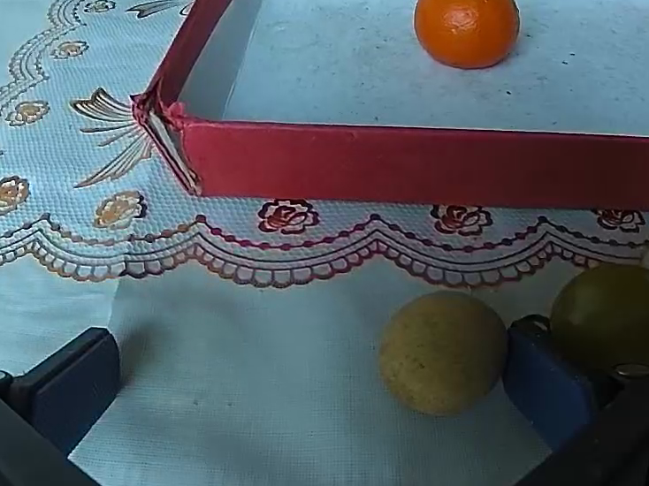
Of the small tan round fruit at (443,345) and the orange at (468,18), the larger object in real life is the orange.
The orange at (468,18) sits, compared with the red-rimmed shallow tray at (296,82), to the right in the photo.
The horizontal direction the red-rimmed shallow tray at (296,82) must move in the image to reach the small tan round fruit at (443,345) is right.
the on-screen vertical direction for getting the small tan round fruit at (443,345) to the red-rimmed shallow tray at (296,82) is up
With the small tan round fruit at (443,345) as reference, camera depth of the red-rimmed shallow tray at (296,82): farther.
